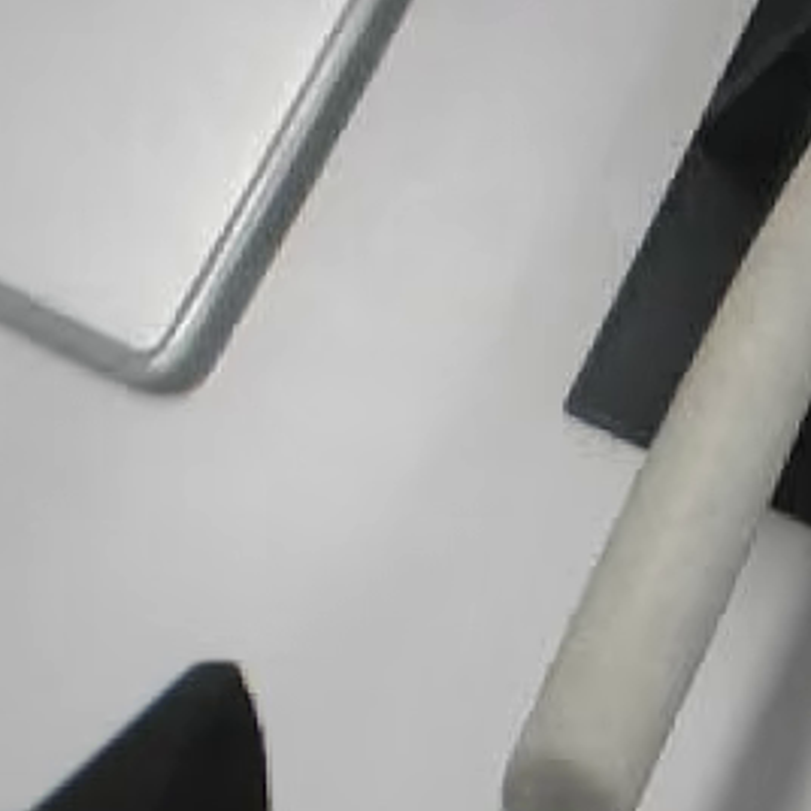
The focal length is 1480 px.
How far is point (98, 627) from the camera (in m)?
0.354
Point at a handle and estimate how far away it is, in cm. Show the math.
Location: (633, 646)
Edge pixels: (665, 425), (778, 475)
Apparent size = √((778 - 665)² + (475 - 425)²) = 124 px
Actual size ≈ 1.8 cm
Depth = focal length · actual size / apparent size = 1480 · 1.8 / 124 = 21.5 cm
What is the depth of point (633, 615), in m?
0.203
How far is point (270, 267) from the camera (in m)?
0.364
